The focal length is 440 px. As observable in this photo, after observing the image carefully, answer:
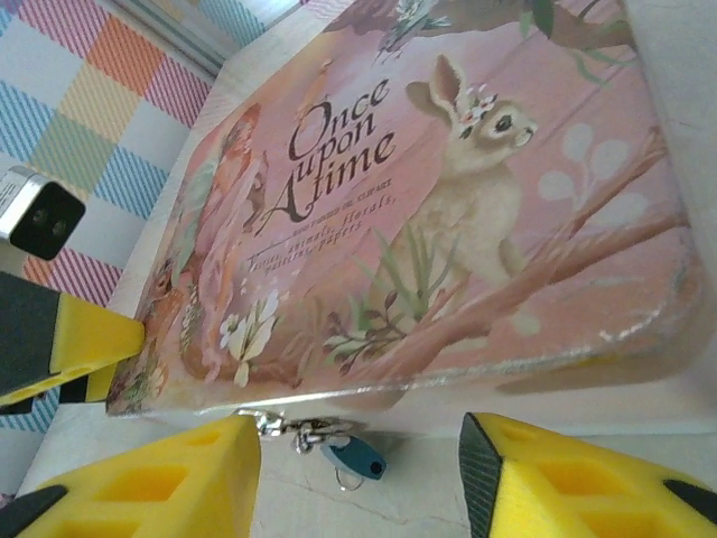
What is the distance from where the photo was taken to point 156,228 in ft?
1.974

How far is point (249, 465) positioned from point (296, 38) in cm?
51.7

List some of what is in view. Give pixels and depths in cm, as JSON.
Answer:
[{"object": "pink tin", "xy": [471, 224], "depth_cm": 9.9}, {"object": "padlock", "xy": [354, 457], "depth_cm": 17.3}, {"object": "clasp", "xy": [289, 426], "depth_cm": 15.2}]

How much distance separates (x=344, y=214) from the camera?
5.36 inches

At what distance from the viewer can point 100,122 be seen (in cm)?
66.2

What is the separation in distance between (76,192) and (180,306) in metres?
0.572

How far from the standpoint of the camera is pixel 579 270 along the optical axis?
77 mm

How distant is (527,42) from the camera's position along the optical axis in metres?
0.109

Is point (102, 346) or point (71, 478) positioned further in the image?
point (102, 346)

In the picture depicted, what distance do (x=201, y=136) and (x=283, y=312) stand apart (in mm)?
567

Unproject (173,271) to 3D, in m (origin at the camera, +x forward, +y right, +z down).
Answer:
(0.226, -0.093, 0.001)

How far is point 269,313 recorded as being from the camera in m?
0.145

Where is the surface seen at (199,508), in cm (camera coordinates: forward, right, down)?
(6.2, -2.2, 3.4)

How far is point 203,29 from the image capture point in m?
0.684

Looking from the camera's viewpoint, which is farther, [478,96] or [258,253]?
[258,253]

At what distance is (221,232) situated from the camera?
20.1 centimetres

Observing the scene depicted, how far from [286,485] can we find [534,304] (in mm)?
196
